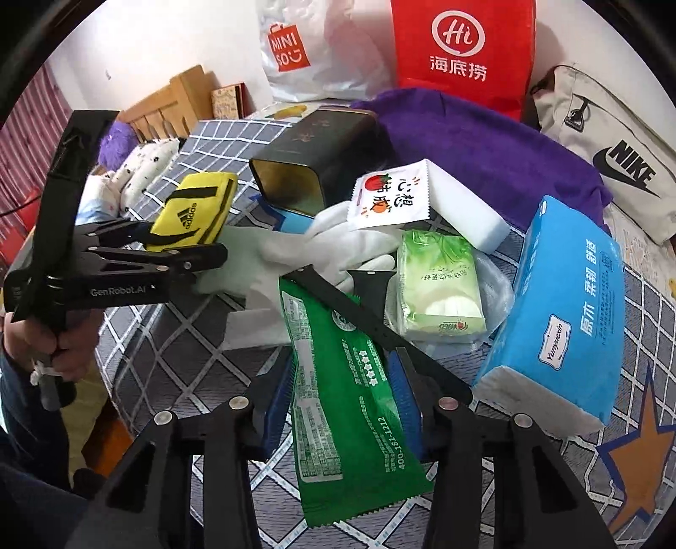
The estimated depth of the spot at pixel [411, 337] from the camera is 0.157 metres.
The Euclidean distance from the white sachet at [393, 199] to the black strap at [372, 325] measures 0.098 metres.
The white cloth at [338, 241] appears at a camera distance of 0.189 metres.
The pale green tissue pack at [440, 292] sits 0.152 metres from the camera.
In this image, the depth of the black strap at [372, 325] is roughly 0.143 metres.
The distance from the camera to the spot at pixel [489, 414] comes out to 0.131 metres.
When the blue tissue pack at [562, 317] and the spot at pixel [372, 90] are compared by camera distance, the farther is the spot at pixel [372, 90].
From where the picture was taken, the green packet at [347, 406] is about 0.111 metres away.
